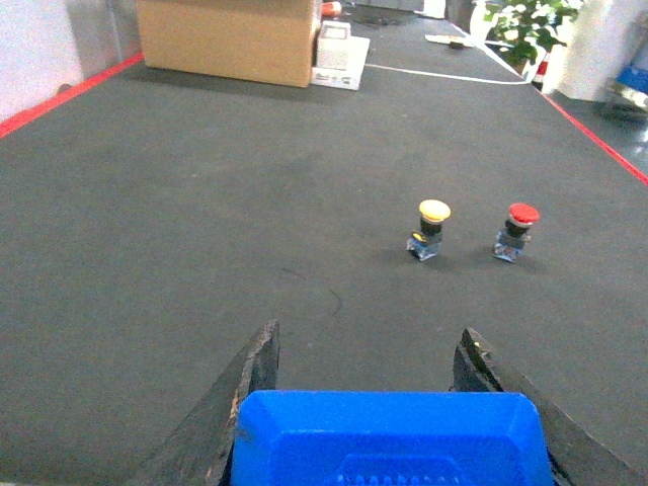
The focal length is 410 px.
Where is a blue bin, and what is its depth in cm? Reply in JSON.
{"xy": [298, 437], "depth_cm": 5.9}
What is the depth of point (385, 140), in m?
0.910
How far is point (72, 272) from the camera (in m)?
0.487
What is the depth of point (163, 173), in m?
0.696
